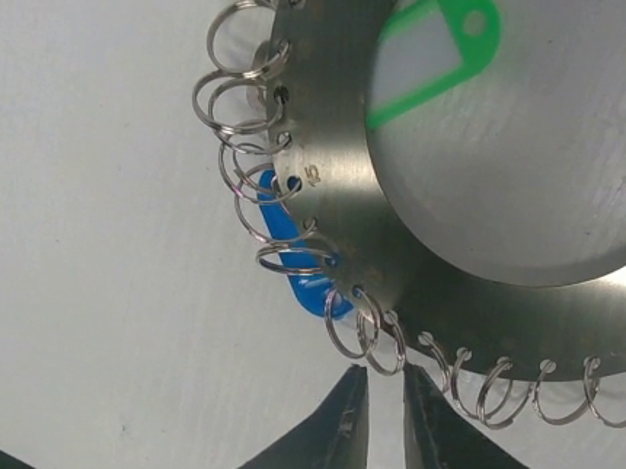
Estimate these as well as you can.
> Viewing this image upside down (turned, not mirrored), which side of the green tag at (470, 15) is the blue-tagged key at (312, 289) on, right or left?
right
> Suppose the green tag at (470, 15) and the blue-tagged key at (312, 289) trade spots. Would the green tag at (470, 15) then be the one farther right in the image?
no
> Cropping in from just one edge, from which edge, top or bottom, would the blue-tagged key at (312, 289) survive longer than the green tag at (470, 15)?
top
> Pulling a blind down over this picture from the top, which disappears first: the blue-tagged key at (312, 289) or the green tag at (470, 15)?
the green tag
